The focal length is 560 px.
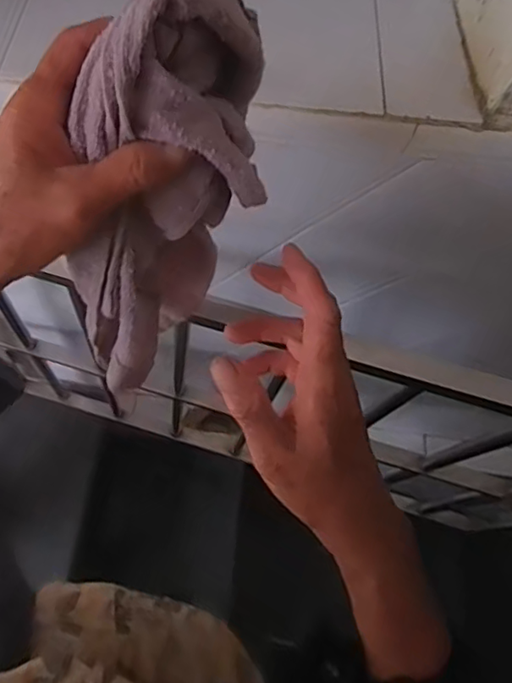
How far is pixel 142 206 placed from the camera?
0.855 feet

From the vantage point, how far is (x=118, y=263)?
0.273 meters

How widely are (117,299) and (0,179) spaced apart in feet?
0.283

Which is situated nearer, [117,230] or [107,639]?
[117,230]

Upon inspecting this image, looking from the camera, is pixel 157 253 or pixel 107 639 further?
pixel 107 639

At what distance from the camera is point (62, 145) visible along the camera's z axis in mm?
233

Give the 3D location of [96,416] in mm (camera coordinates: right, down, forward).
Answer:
(-339, 141, 1202)

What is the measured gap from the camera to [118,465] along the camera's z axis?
1399 mm

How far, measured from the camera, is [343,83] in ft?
1.521

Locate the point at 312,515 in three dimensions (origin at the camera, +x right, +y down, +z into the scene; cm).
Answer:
(2.6, 8.6, 34.3)

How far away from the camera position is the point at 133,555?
138.1 cm

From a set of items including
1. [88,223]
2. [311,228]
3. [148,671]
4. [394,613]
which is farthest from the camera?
[311,228]

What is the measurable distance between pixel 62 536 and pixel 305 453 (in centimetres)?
98.8

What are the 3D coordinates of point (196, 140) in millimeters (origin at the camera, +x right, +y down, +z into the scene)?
(-27, -90, 237)

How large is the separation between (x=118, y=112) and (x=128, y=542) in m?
1.299

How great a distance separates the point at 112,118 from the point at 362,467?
0.235 m

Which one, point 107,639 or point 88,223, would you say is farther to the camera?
point 107,639

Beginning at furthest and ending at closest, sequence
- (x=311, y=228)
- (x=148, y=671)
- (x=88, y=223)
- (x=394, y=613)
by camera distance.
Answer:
1. (x=311, y=228)
2. (x=148, y=671)
3. (x=394, y=613)
4. (x=88, y=223)

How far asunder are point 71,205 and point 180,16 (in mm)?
93

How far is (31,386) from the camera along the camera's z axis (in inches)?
45.92

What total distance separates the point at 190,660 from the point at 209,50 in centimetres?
39.8

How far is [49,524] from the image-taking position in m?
1.178

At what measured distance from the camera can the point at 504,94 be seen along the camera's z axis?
39.8 centimetres
